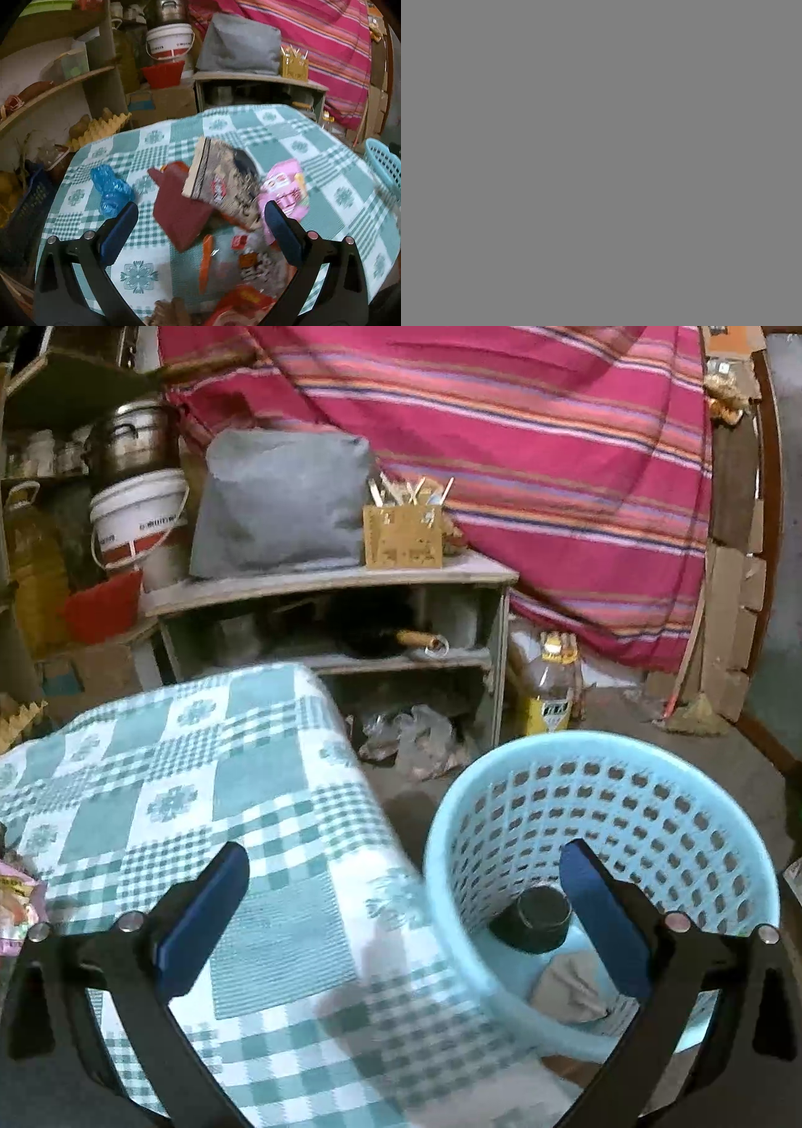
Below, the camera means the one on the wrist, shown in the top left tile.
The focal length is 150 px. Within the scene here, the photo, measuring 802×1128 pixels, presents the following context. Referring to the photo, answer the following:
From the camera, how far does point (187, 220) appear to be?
134mm

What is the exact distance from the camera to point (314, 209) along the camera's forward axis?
0.17 meters

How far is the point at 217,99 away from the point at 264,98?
30.2 centimetres

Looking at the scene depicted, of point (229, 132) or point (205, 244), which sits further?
point (229, 132)

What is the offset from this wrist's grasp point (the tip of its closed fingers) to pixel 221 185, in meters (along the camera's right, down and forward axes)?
(0.018, -0.012, 0.003)

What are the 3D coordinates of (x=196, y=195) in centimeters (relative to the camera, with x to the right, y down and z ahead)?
(-0.3, 2.7, 11.5)

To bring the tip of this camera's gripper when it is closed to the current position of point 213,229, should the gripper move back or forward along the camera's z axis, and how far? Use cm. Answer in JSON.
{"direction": "forward", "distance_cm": 4.4}

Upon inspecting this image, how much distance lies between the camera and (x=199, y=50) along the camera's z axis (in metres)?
0.82

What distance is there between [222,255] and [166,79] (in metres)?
0.74

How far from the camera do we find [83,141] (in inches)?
20.33

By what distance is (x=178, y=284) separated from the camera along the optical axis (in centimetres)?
12.3

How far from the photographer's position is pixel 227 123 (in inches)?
14.88

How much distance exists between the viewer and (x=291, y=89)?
786 millimetres

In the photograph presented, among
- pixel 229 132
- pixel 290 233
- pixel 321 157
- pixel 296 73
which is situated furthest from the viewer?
pixel 296 73

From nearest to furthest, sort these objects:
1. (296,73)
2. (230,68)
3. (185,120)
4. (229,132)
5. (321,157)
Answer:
1. (321,157)
2. (229,132)
3. (185,120)
4. (296,73)
5. (230,68)

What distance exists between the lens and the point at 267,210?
0.10 meters

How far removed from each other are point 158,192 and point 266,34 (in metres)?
0.88

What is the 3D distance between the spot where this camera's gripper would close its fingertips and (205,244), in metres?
0.06

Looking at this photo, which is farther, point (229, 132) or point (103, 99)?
point (103, 99)

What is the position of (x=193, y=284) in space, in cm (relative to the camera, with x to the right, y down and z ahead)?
(-0.7, 13.0, 12.2)

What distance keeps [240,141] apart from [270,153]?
0.07 metres

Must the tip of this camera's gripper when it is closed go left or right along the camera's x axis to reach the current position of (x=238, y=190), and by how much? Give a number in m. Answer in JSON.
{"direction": "right", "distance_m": 0.036}

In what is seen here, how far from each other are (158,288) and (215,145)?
0.560ft

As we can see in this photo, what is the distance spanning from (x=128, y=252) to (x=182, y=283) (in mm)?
77

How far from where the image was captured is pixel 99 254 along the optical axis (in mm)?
53

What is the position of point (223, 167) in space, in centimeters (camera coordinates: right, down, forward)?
(2.2, 0.8, 14.9)

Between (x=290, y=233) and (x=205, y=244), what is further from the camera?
(x=205, y=244)
